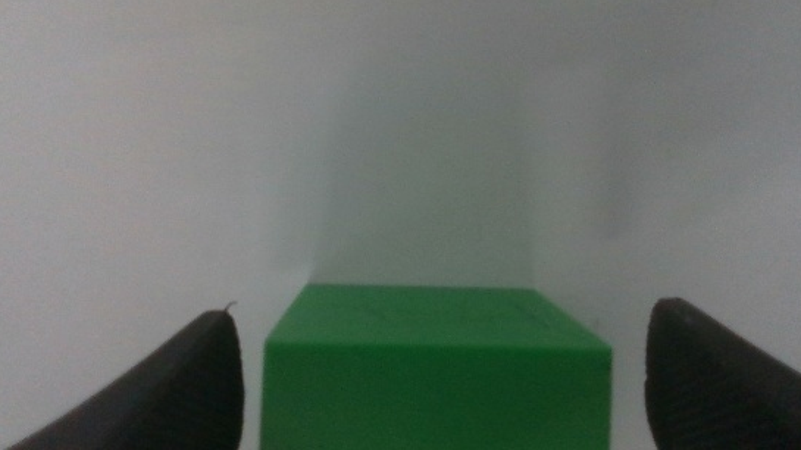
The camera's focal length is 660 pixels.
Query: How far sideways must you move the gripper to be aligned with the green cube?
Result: 7 millimetres to the left.
